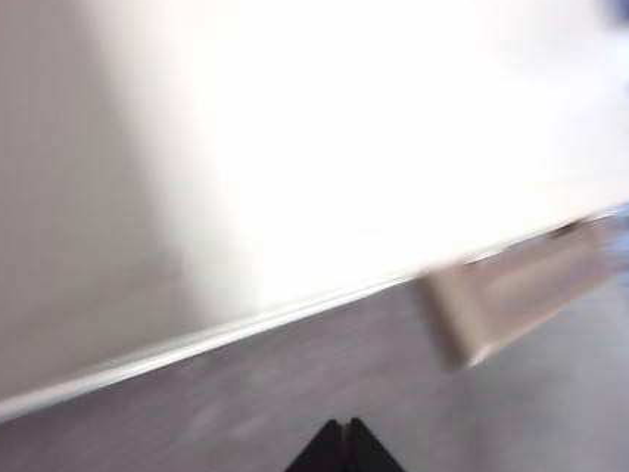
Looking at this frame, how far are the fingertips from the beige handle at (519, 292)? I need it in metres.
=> 0.094 meters
